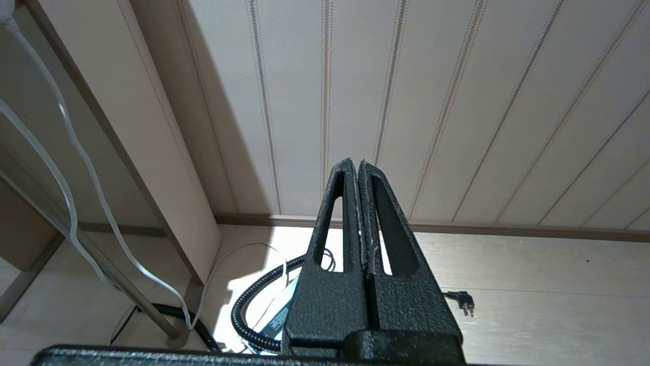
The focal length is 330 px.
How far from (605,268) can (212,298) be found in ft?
3.240

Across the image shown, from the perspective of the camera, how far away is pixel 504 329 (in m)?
0.729

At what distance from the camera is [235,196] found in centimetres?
84.5

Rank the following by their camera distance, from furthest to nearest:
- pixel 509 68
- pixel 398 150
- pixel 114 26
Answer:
1. pixel 398 150
2. pixel 509 68
3. pixel 114 26

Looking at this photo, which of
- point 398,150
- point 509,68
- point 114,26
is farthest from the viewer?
point 398,150

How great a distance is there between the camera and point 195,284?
801 millimetres

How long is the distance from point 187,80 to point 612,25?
719 millimetres

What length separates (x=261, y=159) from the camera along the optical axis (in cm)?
74.0

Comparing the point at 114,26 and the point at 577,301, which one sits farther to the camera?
the point at 577,301

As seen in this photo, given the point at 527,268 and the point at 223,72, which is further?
the point at 527,268

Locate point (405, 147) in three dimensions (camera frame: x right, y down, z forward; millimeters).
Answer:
(170, -79, 701)

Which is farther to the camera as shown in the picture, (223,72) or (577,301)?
(577,301)

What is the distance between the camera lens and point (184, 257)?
27.31 inches

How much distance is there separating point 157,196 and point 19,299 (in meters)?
0.552

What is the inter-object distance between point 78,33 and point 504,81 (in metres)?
0.644

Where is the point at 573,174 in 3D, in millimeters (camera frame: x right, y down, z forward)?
(566, -23, 743)

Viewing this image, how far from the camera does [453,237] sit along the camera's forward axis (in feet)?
2.931

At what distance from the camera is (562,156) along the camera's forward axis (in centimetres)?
70.6

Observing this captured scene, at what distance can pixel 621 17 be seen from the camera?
1.653ft

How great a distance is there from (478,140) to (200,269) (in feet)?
2.239

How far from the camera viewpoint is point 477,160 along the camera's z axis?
722 mm

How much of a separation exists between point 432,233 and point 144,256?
778mm

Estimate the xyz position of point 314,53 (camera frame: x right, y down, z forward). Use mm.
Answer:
(-22, -223, 554)
